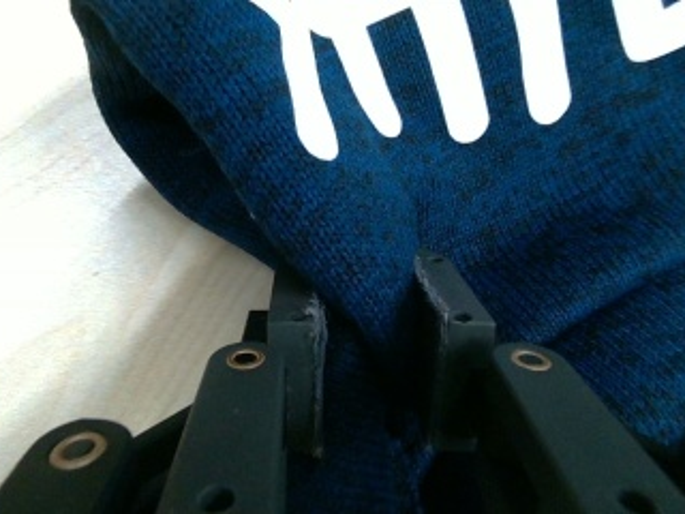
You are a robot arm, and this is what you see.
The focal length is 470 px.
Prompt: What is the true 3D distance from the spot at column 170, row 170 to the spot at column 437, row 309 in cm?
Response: Straight line: 5.8 cm.

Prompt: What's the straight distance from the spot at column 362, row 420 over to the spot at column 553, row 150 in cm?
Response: About 8.5 cm.

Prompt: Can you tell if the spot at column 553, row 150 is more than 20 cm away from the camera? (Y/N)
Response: N

